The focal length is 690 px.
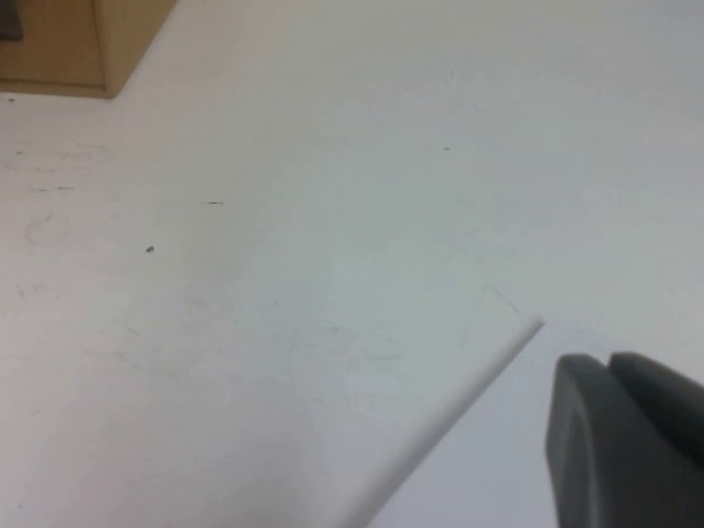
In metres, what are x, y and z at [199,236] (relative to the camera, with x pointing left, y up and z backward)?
(0.077, 0.014, -0.350)

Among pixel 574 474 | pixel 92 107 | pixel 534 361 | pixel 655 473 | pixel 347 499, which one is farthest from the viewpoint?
pixel 92 107

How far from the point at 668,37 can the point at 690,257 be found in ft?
0.984

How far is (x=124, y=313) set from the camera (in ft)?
1.001

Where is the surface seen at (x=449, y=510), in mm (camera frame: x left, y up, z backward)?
(-33, -85, -240)

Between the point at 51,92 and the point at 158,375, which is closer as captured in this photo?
the point at 158,375

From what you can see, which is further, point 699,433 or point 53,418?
point 53,418

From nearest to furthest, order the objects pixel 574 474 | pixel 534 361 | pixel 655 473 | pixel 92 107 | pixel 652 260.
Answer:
pixel 655 473 → pixel 574 474 → pixel 534 361 → pixel 652 260 → pixel 92 107

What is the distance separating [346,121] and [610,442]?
0.383m

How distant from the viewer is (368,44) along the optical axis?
0.540 meters

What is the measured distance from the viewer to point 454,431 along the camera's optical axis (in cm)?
26.6

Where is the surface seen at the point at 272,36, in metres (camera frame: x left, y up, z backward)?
(0.062, 0.177, -0.542)

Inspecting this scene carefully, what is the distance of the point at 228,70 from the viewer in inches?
19.40

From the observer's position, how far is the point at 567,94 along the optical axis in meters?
0.491

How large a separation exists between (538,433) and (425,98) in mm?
276

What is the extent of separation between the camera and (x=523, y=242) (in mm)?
360

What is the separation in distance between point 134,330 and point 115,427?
0.050 metres

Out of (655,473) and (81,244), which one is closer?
(655,473)

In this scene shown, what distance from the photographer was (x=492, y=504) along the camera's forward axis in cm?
24.3

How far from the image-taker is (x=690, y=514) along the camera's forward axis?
6.6 centimetres

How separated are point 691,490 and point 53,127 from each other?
0.425m

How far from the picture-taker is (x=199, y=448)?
25.4 cm

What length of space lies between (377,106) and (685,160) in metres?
0.192
